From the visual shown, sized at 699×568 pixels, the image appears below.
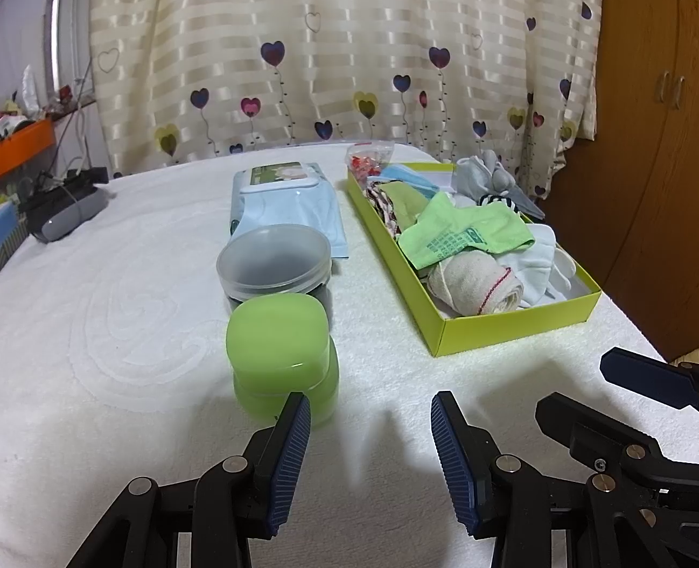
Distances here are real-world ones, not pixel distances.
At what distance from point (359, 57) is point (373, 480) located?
82.0 cm

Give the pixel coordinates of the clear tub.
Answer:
(273,264)

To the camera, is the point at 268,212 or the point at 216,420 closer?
the point at 216,420

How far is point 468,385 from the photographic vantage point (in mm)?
188

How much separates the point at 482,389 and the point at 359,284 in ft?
0.409

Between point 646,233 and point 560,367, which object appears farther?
point 646,233

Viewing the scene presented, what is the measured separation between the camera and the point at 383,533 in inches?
4.76

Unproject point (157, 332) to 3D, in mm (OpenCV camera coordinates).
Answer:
(-146, 34, 220)

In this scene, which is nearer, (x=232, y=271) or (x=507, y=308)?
(x=232, y=271)

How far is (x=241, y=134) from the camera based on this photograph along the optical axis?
0.687 meters

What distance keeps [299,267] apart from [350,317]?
0.064 metres

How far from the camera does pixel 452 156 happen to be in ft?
3.016

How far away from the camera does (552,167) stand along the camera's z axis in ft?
2.773

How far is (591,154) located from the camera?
773 mm

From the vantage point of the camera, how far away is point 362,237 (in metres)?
0.321

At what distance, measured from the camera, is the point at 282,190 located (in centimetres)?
24.7

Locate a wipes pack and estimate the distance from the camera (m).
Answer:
(289,201), 0.245 m

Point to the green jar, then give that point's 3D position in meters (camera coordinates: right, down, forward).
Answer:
(283,357), at (-0.028, 0.030, 0.135)

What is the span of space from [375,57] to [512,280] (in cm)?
71.2

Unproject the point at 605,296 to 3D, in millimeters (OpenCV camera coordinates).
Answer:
(253, 6, 259)
